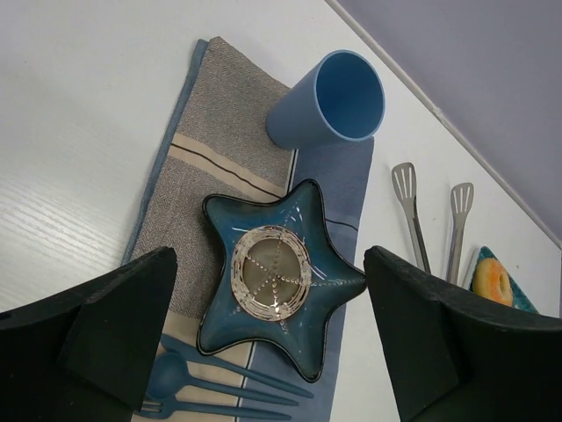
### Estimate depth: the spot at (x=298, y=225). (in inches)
Depth: 15.9 in.

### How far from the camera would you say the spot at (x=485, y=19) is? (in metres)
Its depth is about 0.500 m.

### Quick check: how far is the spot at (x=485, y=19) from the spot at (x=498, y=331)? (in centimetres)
About 59.8 cm, straight-line.

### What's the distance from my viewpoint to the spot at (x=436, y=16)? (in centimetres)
52.2 cm.

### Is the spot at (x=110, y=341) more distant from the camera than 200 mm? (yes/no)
No.

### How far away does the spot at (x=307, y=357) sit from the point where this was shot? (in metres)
Around 0.361 m.

